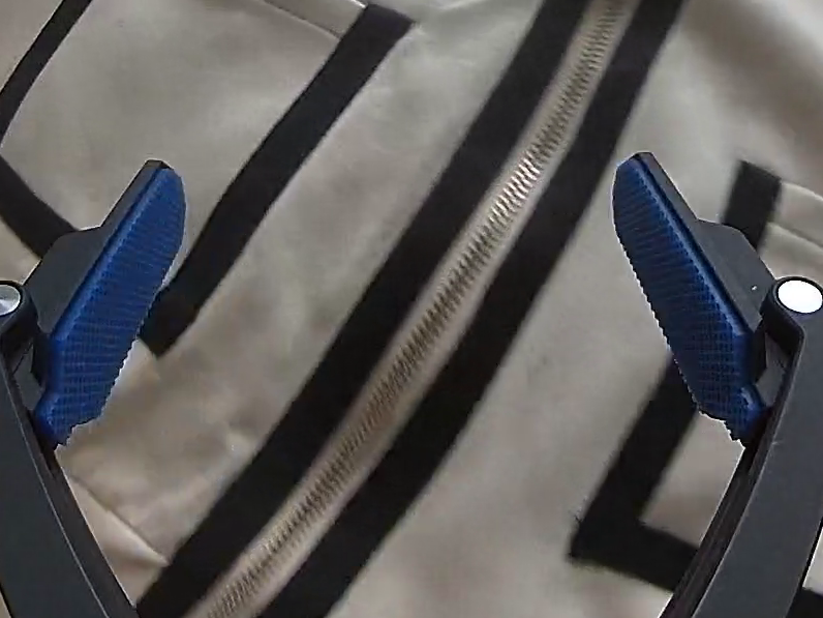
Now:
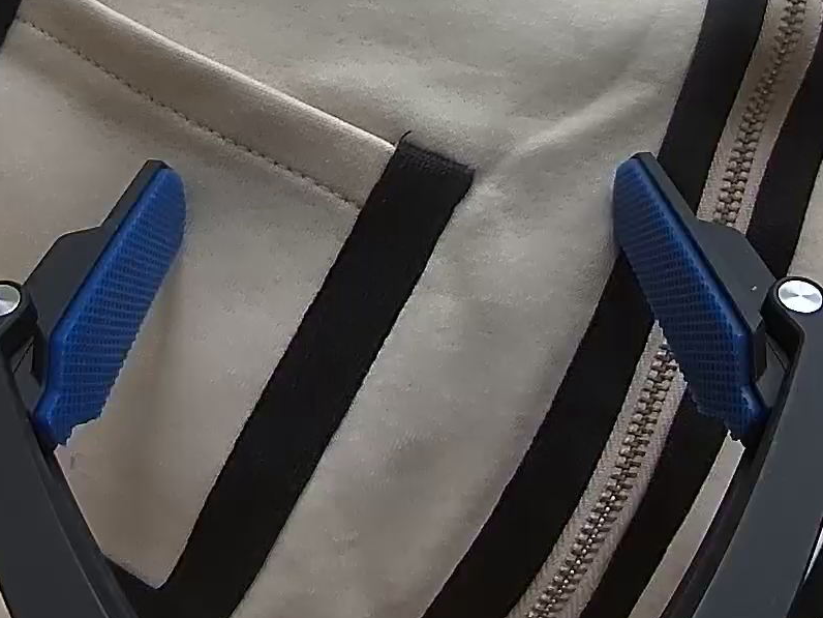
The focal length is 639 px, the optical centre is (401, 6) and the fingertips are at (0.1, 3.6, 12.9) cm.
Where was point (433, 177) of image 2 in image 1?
[386, 21]
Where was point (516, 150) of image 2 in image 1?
[437, 10]
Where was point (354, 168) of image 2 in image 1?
[337, 16]
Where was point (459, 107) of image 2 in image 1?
out of view
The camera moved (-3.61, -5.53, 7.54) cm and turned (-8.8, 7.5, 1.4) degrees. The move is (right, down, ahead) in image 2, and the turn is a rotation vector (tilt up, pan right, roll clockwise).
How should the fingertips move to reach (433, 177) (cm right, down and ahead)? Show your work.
Match in image 1: (386, 21)
Lens distortion: small
With the camera's turn undone = (386, 21) rotated by (8.8, -7.5, -1.4) degrees = (300, -77)
Disparity in y = -77 - 177 = -254 px
Pixels from centre = -77 - 6 = -83 px
Depth = (focal length × move down - pixels from centre × move ahead) / disparity = (639 × (-5.53) - (-83) × 7.54) / (-254) = (-3533.67 - (-625.82)) / (-254) = -2907.85 / (-254) = 11.4 cm
Right of the camera = (x - centre x) × depth / focal length = (433 - 401) × 11.4 / 639 = 0.6 cm
Down from the camera = (y - centre y) × depth / focal length = (177 - 6) × 11.4 / 639 = 3.1 cm
Offset = (right, down, depth) - fingertips = (0.6, 3.1, 11.4) - (0.1, 3.6, 12.9) = (0.5, -0.5, -1.5) cm
If I closed now, would that point be between the fingertips? yes
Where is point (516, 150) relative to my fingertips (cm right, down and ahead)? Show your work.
Match in image 1: (437, 10)
Lens distortion: small
With the camera's turn undone = (437, 10) rotated by (8.8, -7.5, -1.4) degrees = (352, -89)
Disparity in y = -89 - 150 = -239 px
Pixels from centre = -89 - 6 = -95 px
Depth = (focal length × move down - pixels from centre × move ahead) / disparity = (639 × (-5.53) - (-95) × 7.54) / (-239) = (-3533.67 - (-716.3)) / (-239) = -2817.37 / (-239) = 11.8 cm
Right of the camera = (x - centre x) × depth / focal length = (516 - 401) × 11.8 / 639 = 2.1 cm
Down from the camera = (y - centre y) × depth / focal length = (150 - 6) × 11.8 / 639 = 2.7 cm
Offset = (right, down, depth) - fingertips = (2.1, 2.7, 11.8) - (0.1, 3.6, 12.9) = (2.0, -0.9, -1.1) cm
If I closed now, would that point be between the fingertips? maybe
